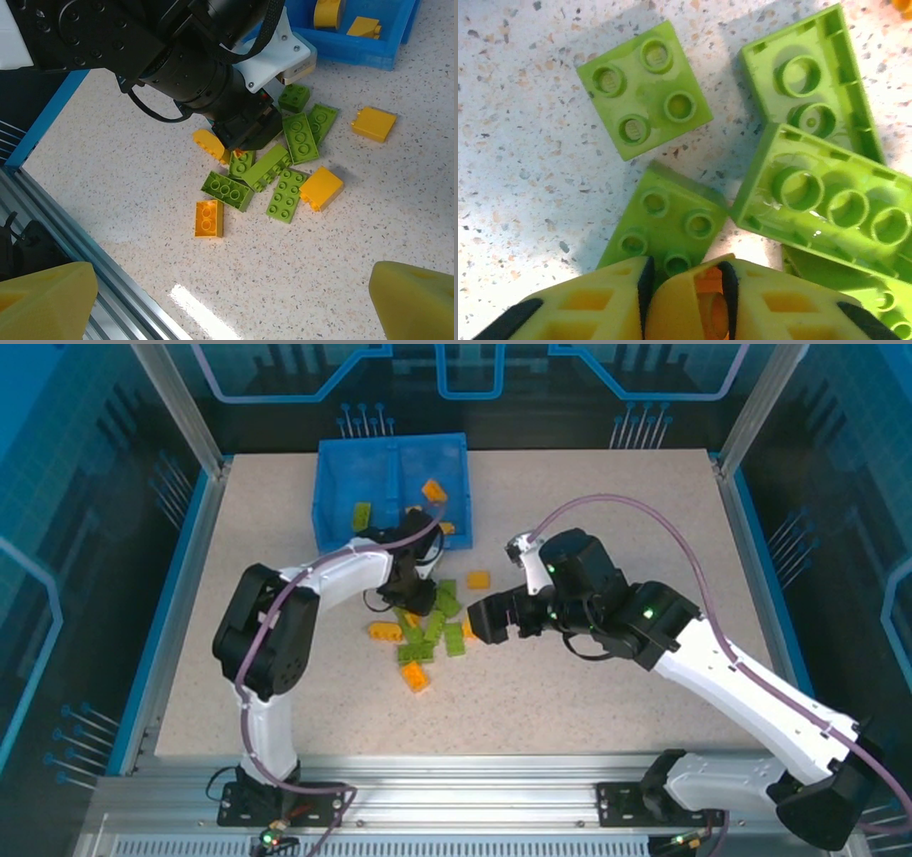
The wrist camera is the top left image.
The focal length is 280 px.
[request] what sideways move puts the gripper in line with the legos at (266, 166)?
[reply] right 45 mm
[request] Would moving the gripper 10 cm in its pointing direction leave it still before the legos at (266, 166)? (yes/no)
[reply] yes
